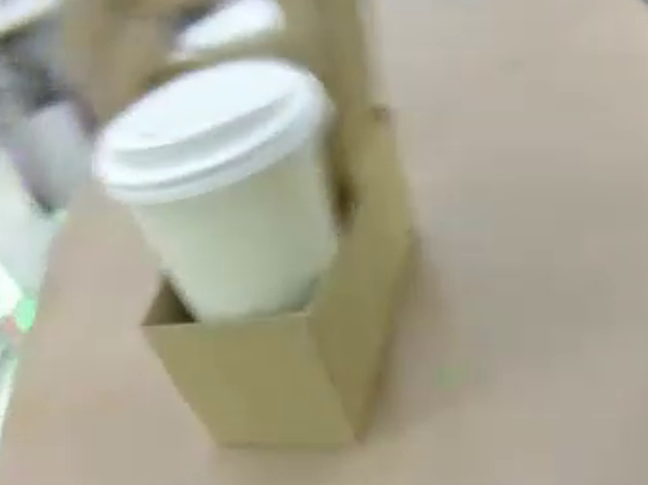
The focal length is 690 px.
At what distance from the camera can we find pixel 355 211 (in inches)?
13.24

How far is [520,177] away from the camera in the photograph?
47.4 cm

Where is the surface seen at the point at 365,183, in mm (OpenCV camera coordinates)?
(20, -30, 346)

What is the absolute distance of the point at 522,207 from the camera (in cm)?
44.6

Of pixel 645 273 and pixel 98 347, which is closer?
pixel 645 273

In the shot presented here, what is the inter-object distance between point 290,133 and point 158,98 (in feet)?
0.209

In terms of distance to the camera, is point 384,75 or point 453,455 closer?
point 453,455

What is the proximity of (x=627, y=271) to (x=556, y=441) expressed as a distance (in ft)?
0.409

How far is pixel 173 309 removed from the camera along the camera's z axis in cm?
33.7

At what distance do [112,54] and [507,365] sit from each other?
0.245 meters

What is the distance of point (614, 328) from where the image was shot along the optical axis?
1.126 ft

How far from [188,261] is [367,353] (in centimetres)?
11.8

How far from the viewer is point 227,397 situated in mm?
330

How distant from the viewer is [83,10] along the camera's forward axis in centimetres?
28.5

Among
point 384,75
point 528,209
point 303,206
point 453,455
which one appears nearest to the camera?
point 303,206

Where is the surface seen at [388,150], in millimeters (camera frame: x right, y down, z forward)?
(35, -52, 388)

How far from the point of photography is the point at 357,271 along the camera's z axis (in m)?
0.338

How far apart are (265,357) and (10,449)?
21.7 cm

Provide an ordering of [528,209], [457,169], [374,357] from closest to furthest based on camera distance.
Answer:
[374,357]
[528,209]
[457,169]

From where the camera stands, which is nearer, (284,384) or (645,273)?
(284,384)

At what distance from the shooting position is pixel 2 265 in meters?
0.750

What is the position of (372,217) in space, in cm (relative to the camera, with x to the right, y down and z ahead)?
(2.5, -1.3, 36.0)

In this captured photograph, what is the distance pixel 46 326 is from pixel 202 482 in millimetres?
219
